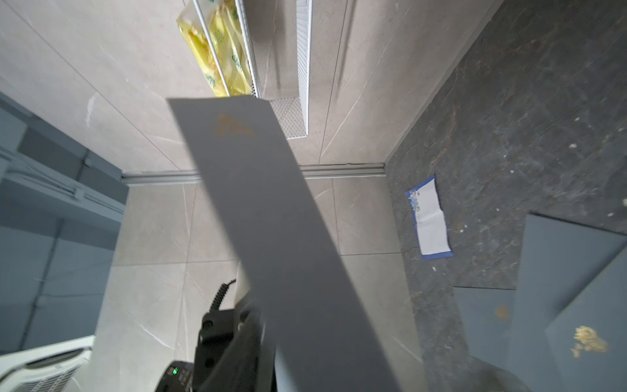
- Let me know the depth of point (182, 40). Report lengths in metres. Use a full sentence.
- By my estimate, point (182, 40) is 0.381 meters from the camera.
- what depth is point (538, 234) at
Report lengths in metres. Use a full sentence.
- The distance between the lens and point (538, 234) is 0.282 meters.
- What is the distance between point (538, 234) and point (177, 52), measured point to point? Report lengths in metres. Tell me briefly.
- Straight-line distance, point (538, 234) to point (177, 52): 0.618 meters.
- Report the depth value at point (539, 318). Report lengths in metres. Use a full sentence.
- Seen from the camera, point (539, 318) lies at a depth of 0.283 meters.
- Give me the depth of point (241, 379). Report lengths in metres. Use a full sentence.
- Seen from the camera, point (241, 379) lies at a depth of 0.063 meters.
